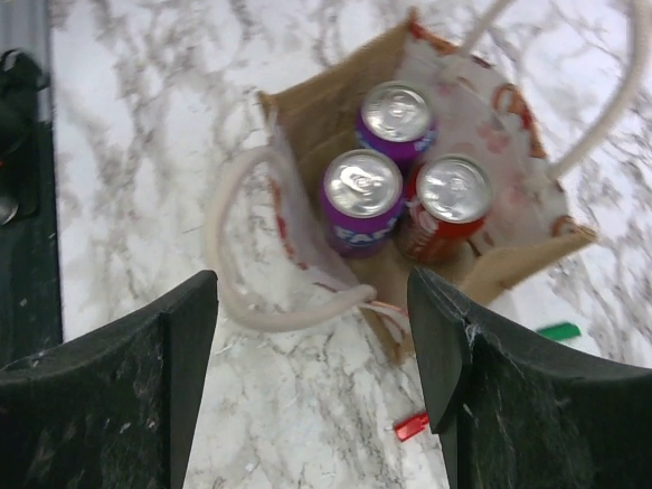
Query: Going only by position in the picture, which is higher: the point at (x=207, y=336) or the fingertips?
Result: The fingertips are higher in the picture.
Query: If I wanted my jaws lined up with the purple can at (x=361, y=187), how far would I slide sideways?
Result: About 3.0cm right, I think.
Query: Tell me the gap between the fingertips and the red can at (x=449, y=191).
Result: That's about 19.5cm.
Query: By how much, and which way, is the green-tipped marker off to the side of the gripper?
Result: Should be 21.6cm right.
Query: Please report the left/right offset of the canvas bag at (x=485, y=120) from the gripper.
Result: Roughly 12.9cm right for the canvas bag.
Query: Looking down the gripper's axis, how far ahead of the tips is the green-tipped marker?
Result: 8.8cm from the fingertips.
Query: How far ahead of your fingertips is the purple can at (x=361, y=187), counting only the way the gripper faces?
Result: Still 14.3cm.
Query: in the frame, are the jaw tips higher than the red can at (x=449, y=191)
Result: No.
